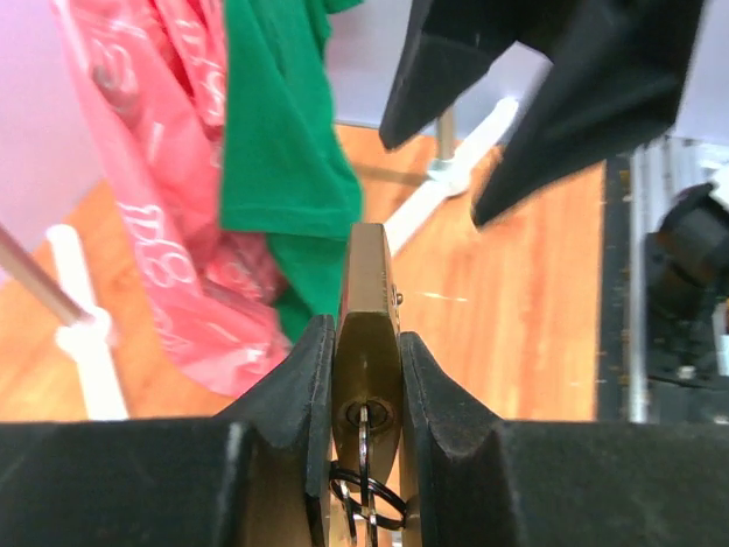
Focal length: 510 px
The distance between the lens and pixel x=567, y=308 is 54.6 centimetres.
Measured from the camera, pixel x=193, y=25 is 34.0 centimetres away.
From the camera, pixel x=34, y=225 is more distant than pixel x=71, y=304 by 14.8 centimetres.
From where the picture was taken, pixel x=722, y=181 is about 41.8 centimetres away.
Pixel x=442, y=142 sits 63.5 centimetres from the camera.
